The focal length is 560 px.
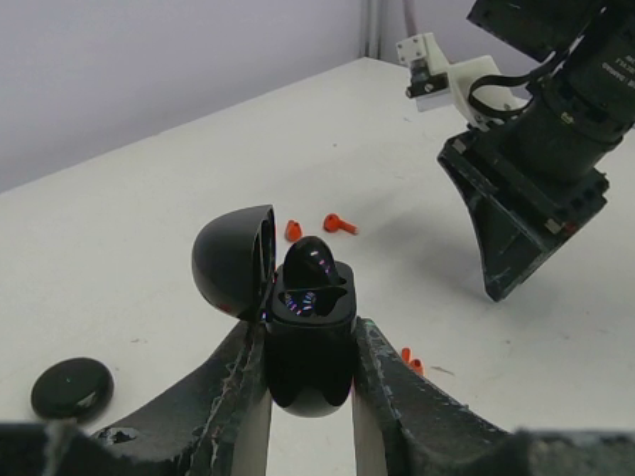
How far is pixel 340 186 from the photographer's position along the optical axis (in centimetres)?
57.2

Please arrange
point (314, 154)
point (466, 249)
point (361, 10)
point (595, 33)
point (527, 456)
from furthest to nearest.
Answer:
point (361, 10) > point (314, 154) > point (466, 249) > point (595, 33) > point (527, 456)

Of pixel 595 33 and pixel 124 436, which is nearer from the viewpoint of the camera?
pixel 124 436

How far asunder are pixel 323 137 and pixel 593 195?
35.9 cm

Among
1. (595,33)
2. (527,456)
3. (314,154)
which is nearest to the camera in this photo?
(527,456)

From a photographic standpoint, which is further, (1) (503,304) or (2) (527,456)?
(1) (503,304)

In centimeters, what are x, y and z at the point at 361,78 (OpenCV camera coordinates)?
(6.5, -23.3, 83.1)

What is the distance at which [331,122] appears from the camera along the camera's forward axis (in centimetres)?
70.2

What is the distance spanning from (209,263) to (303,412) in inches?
1.55

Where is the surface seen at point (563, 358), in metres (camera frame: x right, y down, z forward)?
(0.169, 0.083, 0.380)

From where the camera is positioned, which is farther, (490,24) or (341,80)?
(341,80)

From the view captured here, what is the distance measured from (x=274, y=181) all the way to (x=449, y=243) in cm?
19.6

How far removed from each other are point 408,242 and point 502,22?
215 mm

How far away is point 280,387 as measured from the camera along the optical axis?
0.120 m

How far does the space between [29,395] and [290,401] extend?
0.303m

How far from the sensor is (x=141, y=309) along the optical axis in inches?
16.61

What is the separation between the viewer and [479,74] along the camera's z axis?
393 mm

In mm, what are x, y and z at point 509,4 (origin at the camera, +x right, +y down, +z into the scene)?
(106, -128, 313)

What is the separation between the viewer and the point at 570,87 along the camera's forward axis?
1.081 feet

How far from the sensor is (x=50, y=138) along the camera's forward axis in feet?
1.997

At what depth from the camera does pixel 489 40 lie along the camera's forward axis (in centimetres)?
80.5

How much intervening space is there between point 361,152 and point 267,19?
0.274 meters

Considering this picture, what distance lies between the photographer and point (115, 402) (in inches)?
13.76
